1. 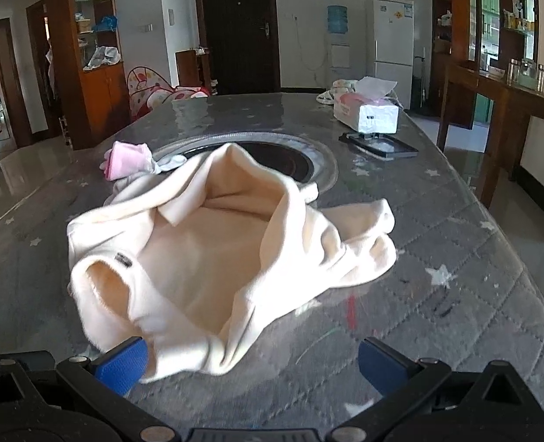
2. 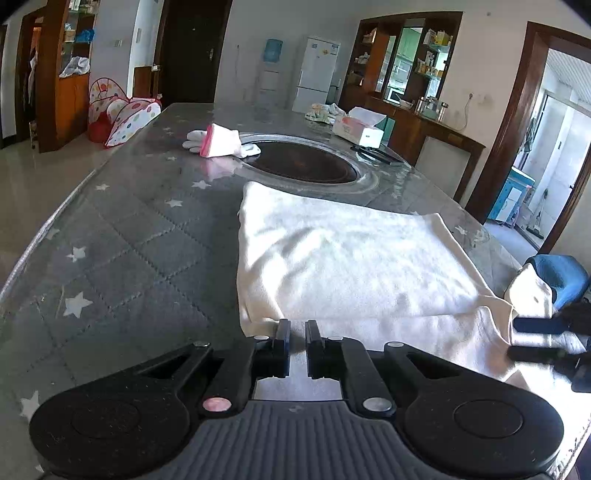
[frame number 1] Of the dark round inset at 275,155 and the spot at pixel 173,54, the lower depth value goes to the dark round inset at 275,155.
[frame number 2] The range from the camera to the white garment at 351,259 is 26.1 cm.
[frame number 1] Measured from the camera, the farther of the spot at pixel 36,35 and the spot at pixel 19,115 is the spot at pixel 19,115.
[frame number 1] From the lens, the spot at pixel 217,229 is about 27.4 cm away.
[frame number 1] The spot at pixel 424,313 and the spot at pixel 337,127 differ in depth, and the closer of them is the spot at pixel 424,313.
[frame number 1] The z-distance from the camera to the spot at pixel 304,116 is 69.0 cm.
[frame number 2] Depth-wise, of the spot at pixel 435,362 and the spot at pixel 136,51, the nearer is the spot at pixel 435,362.
